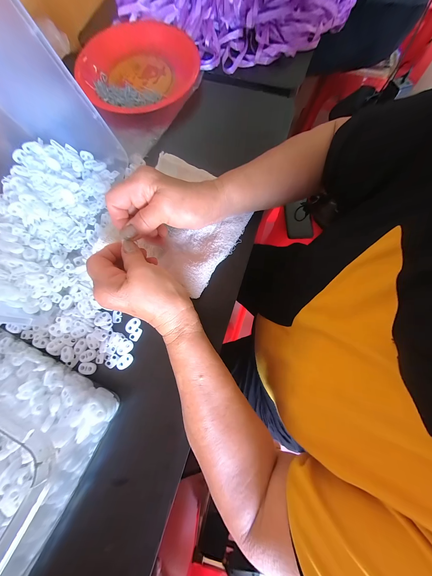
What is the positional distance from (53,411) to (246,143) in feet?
2.073

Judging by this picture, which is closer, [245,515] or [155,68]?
[245,515]

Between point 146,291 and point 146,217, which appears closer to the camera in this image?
point 146,291

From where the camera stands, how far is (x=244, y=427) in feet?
0.679

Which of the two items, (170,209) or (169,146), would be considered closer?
(170,209)

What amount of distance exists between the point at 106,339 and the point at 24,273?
0.493 ft

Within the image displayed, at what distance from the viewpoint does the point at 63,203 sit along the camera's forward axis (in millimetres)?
300

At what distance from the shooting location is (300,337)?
0.238 m

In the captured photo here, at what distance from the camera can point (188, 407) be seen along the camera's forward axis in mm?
201

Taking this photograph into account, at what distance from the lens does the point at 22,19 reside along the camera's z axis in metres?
0.185

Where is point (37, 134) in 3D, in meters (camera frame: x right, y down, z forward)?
(-0.285, -0.245, 0.308)

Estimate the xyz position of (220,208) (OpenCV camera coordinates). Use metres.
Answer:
(0.006, -0.095, 0.231)

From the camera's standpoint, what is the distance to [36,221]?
29.2cm

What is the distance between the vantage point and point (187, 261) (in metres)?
0.274

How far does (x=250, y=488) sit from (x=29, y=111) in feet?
1.803

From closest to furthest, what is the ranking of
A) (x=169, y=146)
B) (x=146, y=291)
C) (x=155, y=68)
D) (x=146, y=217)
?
(x=146, y=291) < (x=146, y=217) < (x=155, y=68) < (x=169, y=146)

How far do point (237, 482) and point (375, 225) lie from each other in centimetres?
37.9

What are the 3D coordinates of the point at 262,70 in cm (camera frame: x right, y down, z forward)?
(9.3, -43.7, 38.9)

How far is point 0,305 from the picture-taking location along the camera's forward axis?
264mm

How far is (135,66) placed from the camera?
0.382 meters

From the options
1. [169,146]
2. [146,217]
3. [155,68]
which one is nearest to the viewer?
[146,217]

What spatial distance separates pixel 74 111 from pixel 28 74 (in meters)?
0.048

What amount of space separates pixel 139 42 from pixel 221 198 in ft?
1.521
